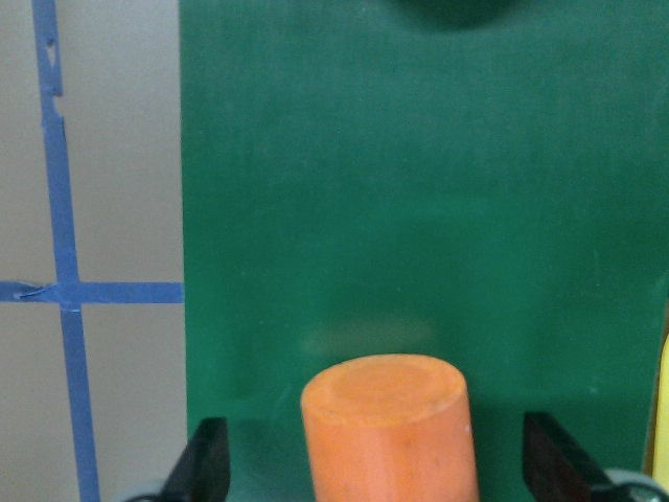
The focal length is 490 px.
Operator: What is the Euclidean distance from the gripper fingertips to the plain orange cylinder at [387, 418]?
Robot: Something like 4.3 cm.
